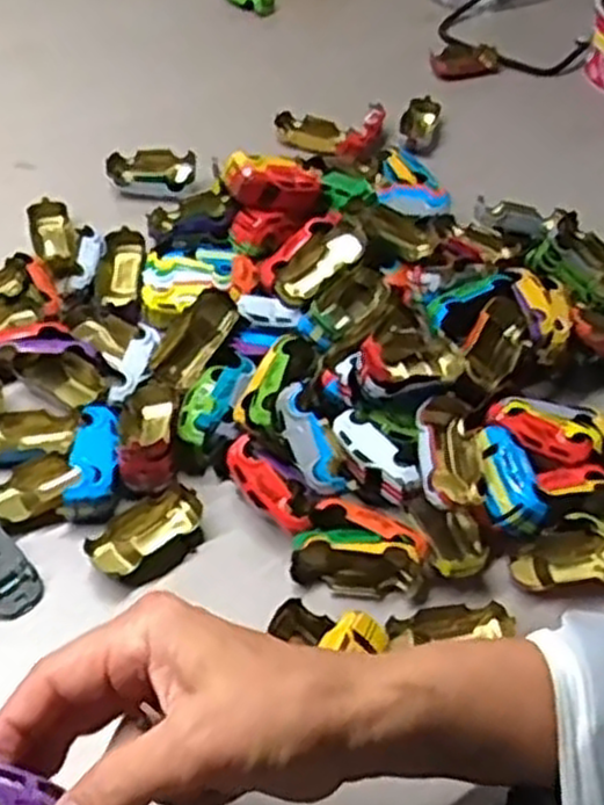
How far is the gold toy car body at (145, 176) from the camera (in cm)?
66.6
